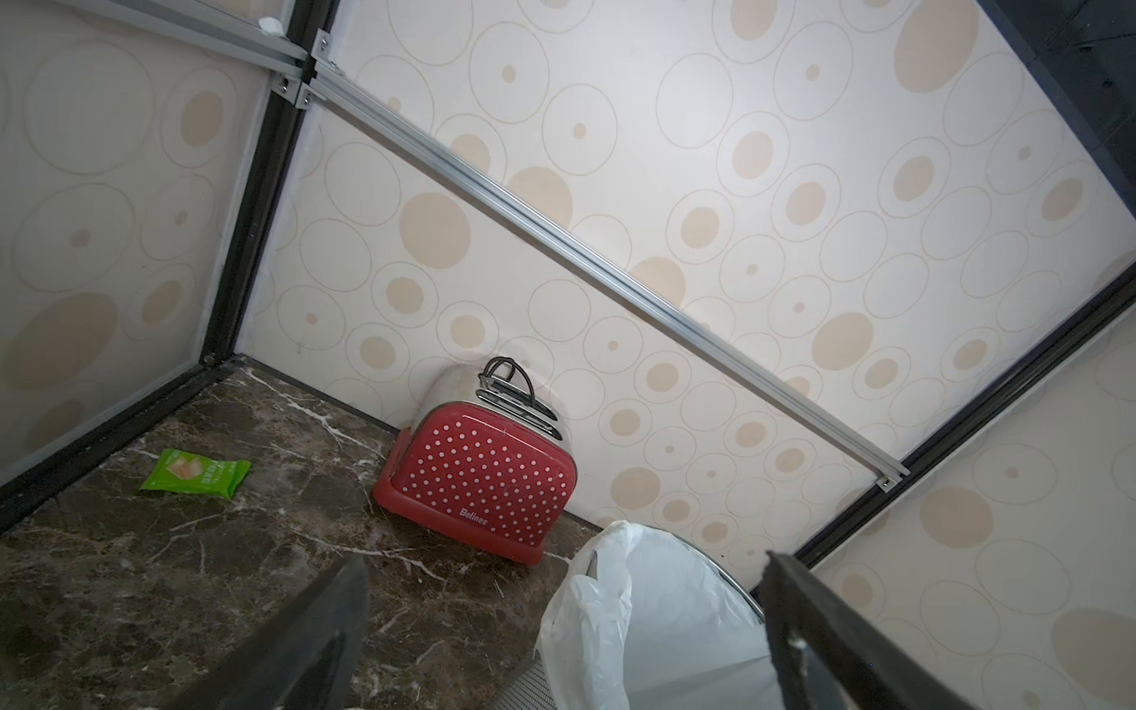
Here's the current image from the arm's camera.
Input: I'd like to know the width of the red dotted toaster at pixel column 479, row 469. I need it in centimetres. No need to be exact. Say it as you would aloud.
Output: twenty-five centimetres
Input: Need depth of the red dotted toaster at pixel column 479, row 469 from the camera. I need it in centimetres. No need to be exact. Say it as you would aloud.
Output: fifty-six centimetres
